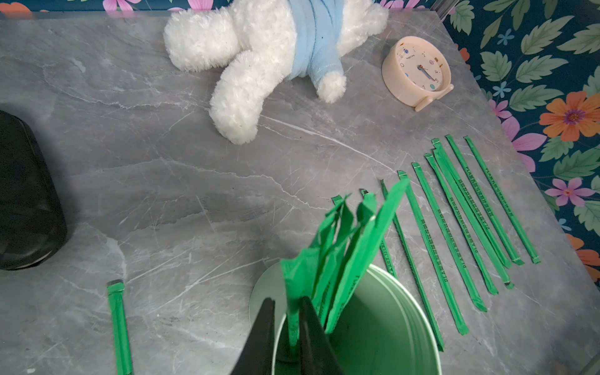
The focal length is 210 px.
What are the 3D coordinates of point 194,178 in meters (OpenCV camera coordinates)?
(-0.123, -0.012, 0.271)

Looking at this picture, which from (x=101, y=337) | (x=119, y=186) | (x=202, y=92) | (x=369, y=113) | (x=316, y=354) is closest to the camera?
(x=316, y=354)

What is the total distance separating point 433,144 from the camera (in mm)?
389

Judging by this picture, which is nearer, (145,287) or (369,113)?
(145,287)

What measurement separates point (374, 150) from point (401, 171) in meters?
0.056

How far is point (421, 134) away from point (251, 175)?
12.71 inches

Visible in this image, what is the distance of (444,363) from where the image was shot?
0.278m

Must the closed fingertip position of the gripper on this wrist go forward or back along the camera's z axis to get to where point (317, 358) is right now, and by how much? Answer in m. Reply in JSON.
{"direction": "back", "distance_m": 0.034}

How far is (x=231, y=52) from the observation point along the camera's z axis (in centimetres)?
28.3

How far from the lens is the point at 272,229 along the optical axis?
275 millimetres

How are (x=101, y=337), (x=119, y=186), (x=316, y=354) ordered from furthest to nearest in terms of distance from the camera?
(x=119, y=186)
(x=101, y=337)
(x=316, y=354)

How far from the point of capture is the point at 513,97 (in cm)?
48.1

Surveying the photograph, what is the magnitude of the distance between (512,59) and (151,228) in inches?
30.08

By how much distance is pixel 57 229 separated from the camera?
0.675ft

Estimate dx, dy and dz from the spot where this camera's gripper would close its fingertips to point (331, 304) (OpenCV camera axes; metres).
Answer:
(0.020, 0.002, 0.007)

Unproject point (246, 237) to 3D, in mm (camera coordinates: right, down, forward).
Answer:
(-55, 58, 265)

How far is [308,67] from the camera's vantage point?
0.962 feet

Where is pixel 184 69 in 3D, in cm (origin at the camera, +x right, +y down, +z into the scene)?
(-15.0, -15.9, 29.9)

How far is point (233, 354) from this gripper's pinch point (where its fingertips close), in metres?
0.188

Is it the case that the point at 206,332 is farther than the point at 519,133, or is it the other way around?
the point at 519,133

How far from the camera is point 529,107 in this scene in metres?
0.464

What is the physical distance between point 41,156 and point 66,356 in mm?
196

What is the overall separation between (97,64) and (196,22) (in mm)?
150

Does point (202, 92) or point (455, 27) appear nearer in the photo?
point (202, 92)

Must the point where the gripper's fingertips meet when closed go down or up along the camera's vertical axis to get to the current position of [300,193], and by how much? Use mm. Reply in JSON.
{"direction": "up", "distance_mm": 44}

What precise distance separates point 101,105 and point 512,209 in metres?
0.683

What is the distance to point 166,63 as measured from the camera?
1.015ft
